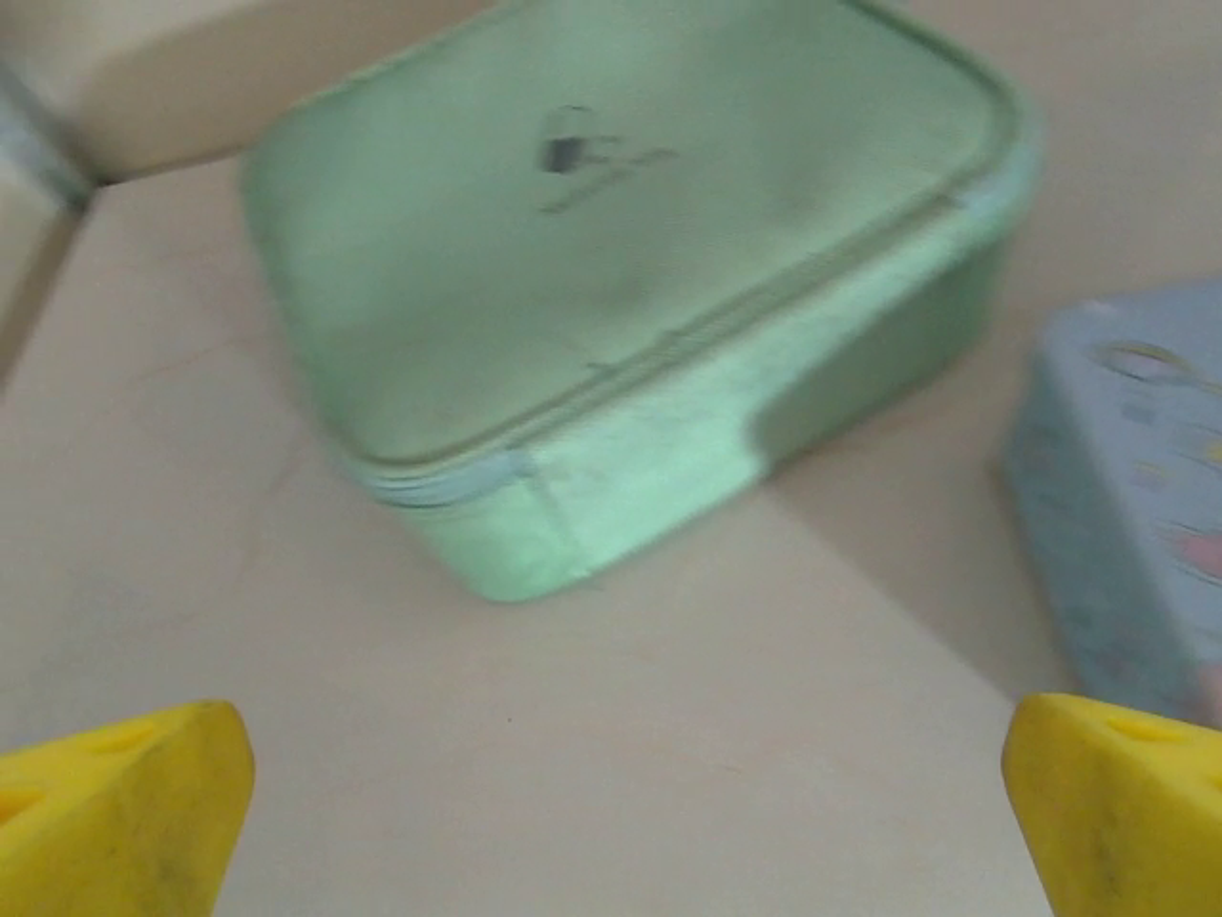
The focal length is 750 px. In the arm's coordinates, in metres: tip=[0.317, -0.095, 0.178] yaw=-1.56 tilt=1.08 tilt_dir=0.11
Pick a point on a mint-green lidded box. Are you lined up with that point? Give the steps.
Mint-green lidded box: pixel (629, 268)
Going straight down, the gripper lands at: (726, 868)
Gap right in the image ≈ -0.009 m
Gap up in the image ≈ 0.161 m
Image right, in the arm's axes = (cos(yaw), sin(yaw)) = (cos(-1.56), sin(-1.56)) = (0.011, -1.000)
Image up, in the arm's axes = (-sin(yaw), cos(yaw)) = (1.000, 0.011)
Move = gap right × image right + gap up × image up = -0.009 × (0.011, -1.000) + 0.161 × (1.000, 0.011) = (0.161, 0.011) m
Target = tip + move = (0.317, -0.095) + (0.161, 0.011) = (0.478, -0.084) m
Length of the move = √(0.161² + 0.011²) = 0.161 m
Lined up (within 0.02 m)? 0.161 ≥ 0.02, so no
